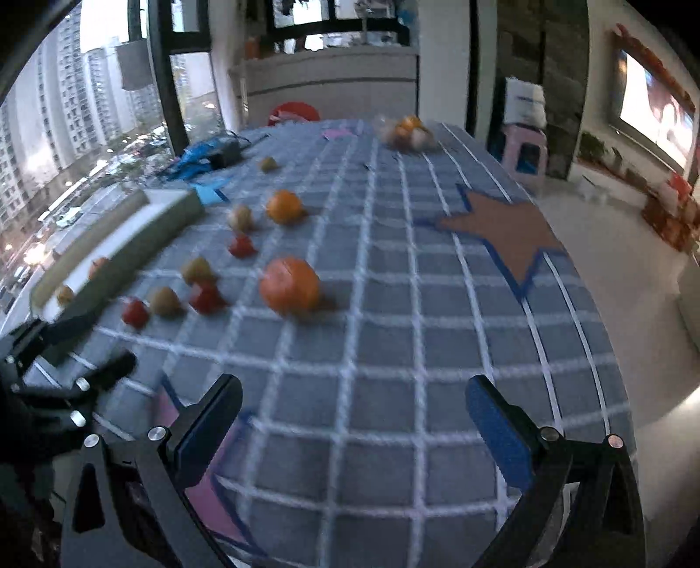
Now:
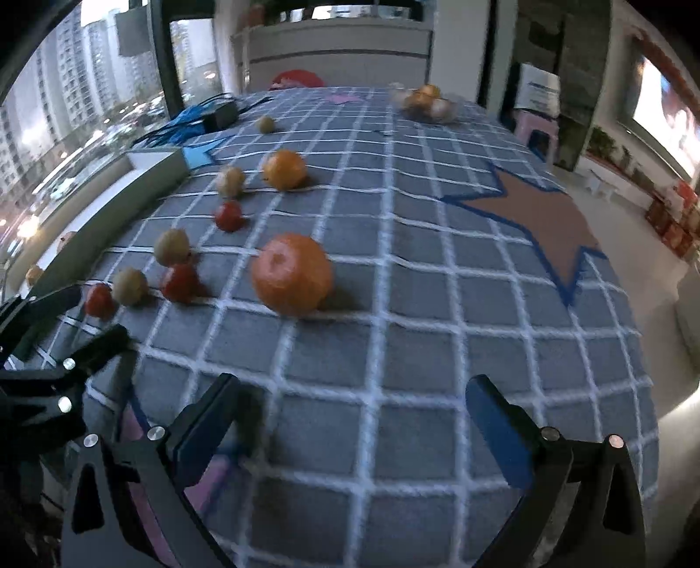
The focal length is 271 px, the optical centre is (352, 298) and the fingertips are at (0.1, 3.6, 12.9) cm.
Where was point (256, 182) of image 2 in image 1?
[262, 220]
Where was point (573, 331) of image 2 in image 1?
[525, 318]
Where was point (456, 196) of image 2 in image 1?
[426, 219]
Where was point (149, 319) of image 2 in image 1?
[179, 325]
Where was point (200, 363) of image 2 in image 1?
[222, 354]
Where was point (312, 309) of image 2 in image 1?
[305, 310]
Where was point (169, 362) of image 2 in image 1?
[197, 357]
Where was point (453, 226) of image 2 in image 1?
[419, 244]
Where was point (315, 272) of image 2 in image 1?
[307, 285]
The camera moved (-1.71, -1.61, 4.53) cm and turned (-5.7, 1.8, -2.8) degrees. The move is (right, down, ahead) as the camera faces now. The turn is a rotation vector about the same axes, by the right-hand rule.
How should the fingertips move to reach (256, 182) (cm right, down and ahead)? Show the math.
In image 1: (262, 220)
Lens distortion: too large to triangulate
Depth by eye ≈ 21.6 cm
Right of the camera ≈ -8.7 cm
Down from the camera ≈ -10.4 cm
From the fingertips = (right, down, depth) − fingertips = (-8.7, -10.4, 21.6) − (0.1, 3.6, 12.9) = (-8.8, -14.0, 8.7) cm
If I closed now, would that point be between the fingertips? no
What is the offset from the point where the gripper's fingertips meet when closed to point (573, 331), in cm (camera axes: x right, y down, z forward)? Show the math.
In image 1: (525, 318)
Lens distortion: too large to triangulate
Depth by eye ≈ 12.4 cm
Right of the camera ≈ 13.5 cm
Down from the camera ≈ 2.0 cm
From the fingertips = (right, down, depth) − fingertips = (13.5, 2.0, 12.4) − (0.1, 3.6, 12.9) = (13.4, -1.6, -0.5) cm
If I closed now, would that point be between the fingertips? no
